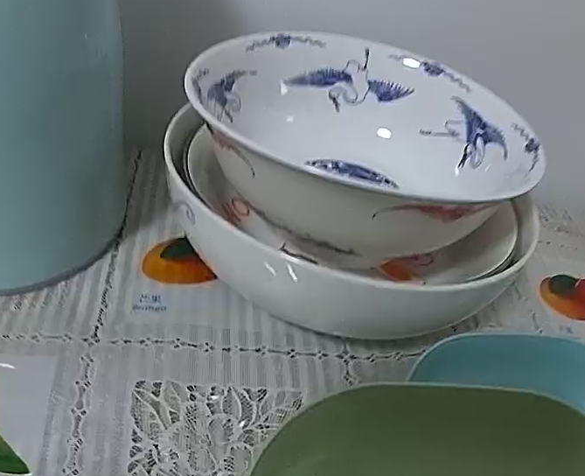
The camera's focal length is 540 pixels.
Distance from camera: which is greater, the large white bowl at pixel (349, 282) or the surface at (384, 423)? the large white bowl at pixel (349, 282)
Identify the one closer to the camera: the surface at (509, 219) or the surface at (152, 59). the surface at (509, 219)
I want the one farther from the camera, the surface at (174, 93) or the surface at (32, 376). the surface at (174, 93)
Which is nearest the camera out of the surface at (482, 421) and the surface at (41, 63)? the surface at (482, 421)
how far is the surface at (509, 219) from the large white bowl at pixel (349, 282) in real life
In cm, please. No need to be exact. 12cm
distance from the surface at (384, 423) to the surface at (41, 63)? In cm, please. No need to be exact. 19cm
